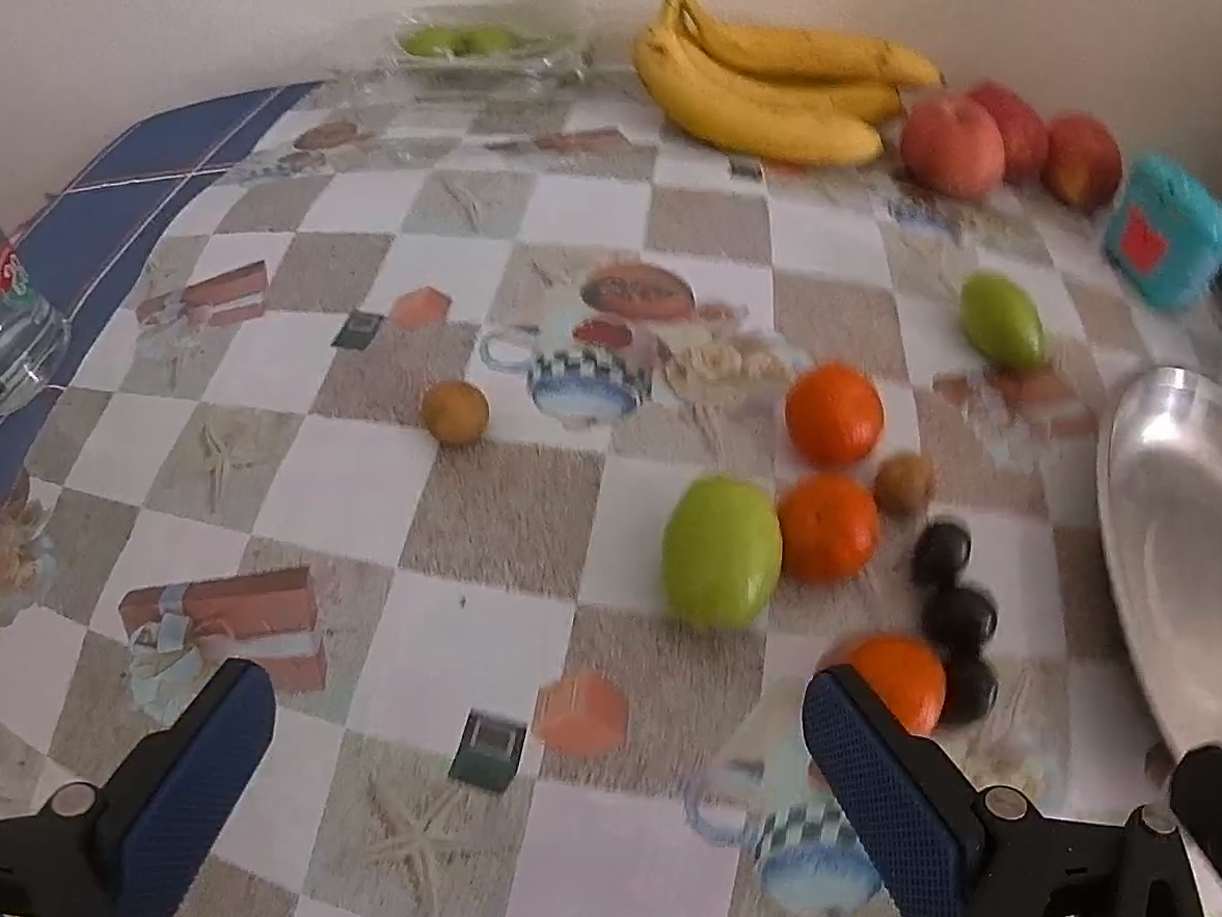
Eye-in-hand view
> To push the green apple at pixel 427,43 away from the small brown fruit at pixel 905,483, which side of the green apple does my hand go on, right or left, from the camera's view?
right
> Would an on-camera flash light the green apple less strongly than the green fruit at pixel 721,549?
yes
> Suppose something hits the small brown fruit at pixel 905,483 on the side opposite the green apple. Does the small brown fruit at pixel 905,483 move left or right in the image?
left
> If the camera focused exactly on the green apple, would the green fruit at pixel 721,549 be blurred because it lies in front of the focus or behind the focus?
in front of the focus
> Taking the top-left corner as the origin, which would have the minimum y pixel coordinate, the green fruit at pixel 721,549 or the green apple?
the green apple
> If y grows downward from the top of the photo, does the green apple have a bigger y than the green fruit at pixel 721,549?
no
